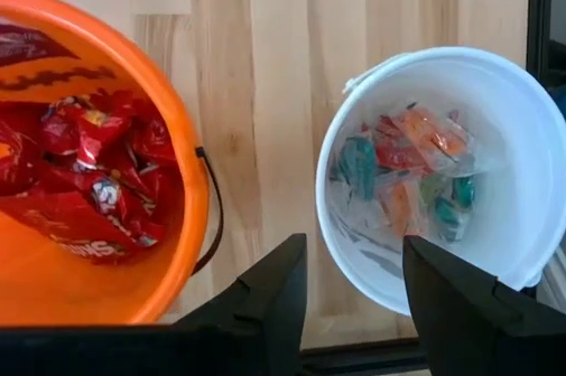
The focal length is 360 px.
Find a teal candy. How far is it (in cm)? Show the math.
Location: (359, 160)
Opposite edges: (358, 137), (358, 196)
Apparent size = 196 - 137 = 59 px
Actual size ~ 4.1 cm
Depth = focal length * actual size / apparent size = 360 * 4.1 / 59 = 25.0 cm
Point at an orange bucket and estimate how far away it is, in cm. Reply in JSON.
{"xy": [33, 284], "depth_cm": 20.8}
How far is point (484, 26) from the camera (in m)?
0.300
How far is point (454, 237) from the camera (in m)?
0.255
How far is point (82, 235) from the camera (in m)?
0.214
